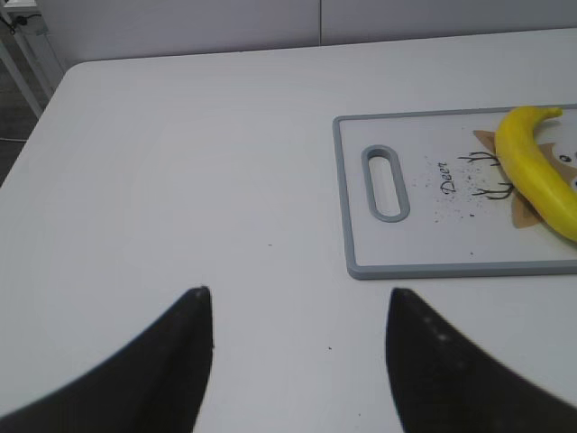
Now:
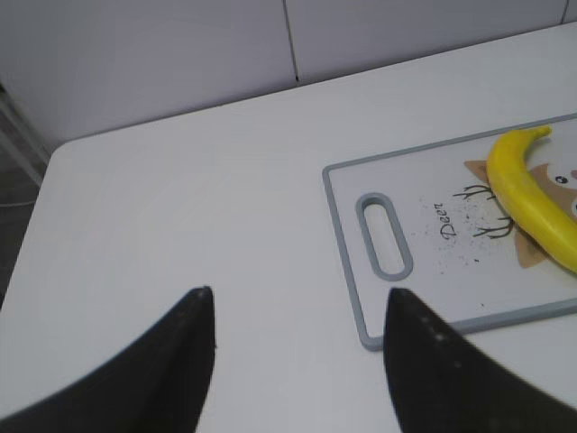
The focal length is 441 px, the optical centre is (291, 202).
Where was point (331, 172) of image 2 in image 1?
[342, 122]
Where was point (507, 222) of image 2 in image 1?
[507, 187]
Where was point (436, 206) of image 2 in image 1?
[440, 164]
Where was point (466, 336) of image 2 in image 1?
[451, 280]
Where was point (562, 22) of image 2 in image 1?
out of view
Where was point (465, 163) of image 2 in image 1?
[474, 132]
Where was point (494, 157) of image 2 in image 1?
[504, 127]
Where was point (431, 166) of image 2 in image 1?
[440, 130]
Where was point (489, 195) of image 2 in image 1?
[494, 162]
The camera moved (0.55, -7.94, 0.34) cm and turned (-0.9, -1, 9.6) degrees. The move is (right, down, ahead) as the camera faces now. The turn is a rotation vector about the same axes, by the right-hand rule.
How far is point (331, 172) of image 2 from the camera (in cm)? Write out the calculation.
Match in image 1: (342, 122)
Lens distortion: small
Corrected for the turn = (342, 122) rotated by (0.9, 1, -9.6) degrees = (335, 107)
Disparity in y = 107 - 172 = -65 px
Pixels from centre = 107 - 202 = -95 px
Depth = (focal length * move down - pixels from centre * move ahead) / disparity = (441 * (-7.94) - (-95) * 0.34) / (-65) = (-3501.54 - (-32.3)) / (-65) = -3469.24 / (-65) = 53.4 cm
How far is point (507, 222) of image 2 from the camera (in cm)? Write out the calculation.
Match in image 1: (507, 187)
Lens distortion: small
Corrected for the turn = (507, 187) rotated by (0.9, 1, -9.6) degrees = (511, 143)
Disparity in y = 143 - 222 = -79 px
Pixels from centre = 143 - 202 = -59 px
Depth = (focal length * move down - pixels from centre * move ahead) / disparity = (441 * (-7.94) - (-59) * 0.34) / (-79) = (-3501.54 - (-20.06)) / (-79) = -3481.48 / (-79) = 44.1 cm
